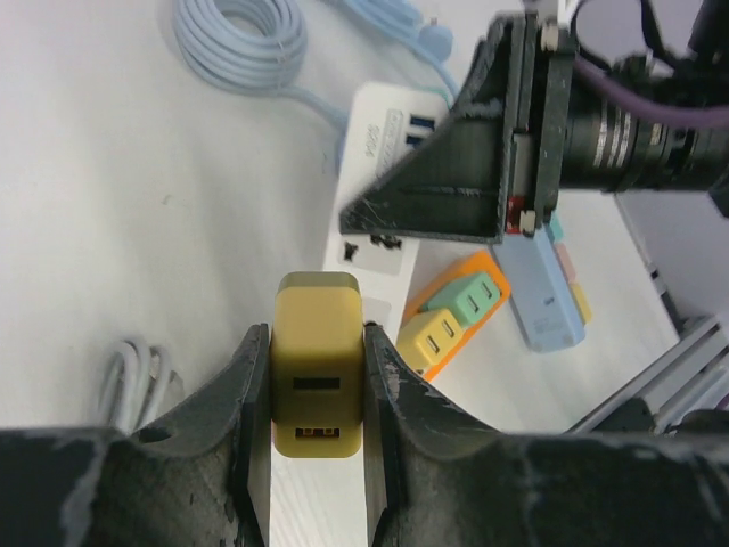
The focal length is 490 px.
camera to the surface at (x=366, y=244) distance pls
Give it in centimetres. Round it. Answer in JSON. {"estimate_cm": 26}
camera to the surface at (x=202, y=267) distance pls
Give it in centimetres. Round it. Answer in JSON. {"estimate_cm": 34}
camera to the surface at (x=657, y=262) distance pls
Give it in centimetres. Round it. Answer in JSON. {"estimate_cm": 67}
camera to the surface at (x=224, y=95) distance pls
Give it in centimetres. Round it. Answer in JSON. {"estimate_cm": 38}
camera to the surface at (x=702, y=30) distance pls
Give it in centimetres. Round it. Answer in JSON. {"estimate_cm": 22}
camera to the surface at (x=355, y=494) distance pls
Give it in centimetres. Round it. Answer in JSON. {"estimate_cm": 36}
